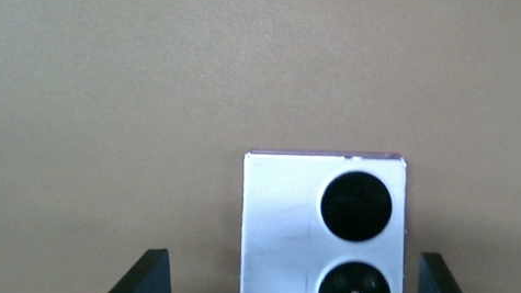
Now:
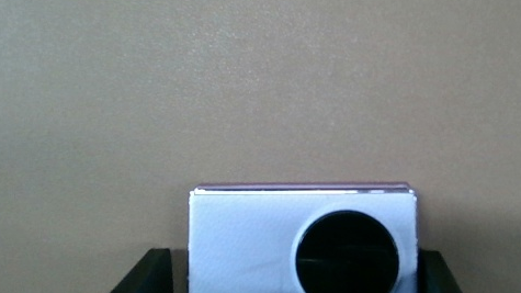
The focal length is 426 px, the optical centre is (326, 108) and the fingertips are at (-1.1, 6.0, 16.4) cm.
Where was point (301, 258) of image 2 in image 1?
[324, 203]
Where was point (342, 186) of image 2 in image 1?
[354, 154]
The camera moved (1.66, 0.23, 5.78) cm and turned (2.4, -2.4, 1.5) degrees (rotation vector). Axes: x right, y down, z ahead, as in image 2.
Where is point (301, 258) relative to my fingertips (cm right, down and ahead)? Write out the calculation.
Same point in image 1: (324, 203)
Lens distortion: small
Corrected for the turn = (324, 203) rotated by (-2.4, 2.4, -1.5) degrees = (345, 222)
Shift in x = 345 - 301 = 44 px
Pixels from centre = 345 - 326 = 19 px
Depth = (focal length · move right - pixels from centre · move ahead) / shift = (426 · 1.66 - 19 · 5.78) / 44 = (707.16 - 109.82) / 44 = 597.34 / 44 = 13.6 cm
Right of the camera = (x - centre x) · depth / focal length = (301 - 326) · 13.6 / 426 = -0.8 cm
Down from the camera = (y - centre y) · depth / focal length = (258 - 108) · 13.6 / 426 = 4.8 cm
From the fingertips = (right, down, depth) - fingertips = (-0.8, 4.8, 13.6) - (-1.1, 6.0, 16.4) = (0.3, -1.2, -2.8) cm
If I closed now, would that point be between the fingertips? maybe
